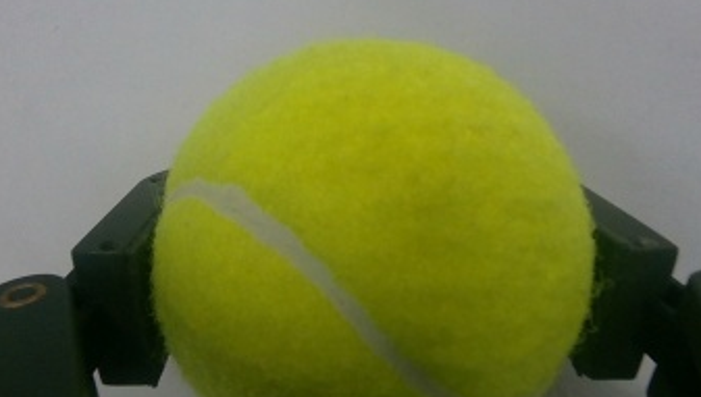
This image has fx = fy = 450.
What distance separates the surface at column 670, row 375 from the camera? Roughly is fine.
7 centimeters
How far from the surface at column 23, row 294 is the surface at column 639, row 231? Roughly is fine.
10 centimeters
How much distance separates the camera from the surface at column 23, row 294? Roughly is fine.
7 centimeters
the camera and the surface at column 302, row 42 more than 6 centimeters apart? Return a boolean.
true
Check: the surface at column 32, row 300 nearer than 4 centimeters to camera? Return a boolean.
false
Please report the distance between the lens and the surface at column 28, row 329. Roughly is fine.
6 centimeters
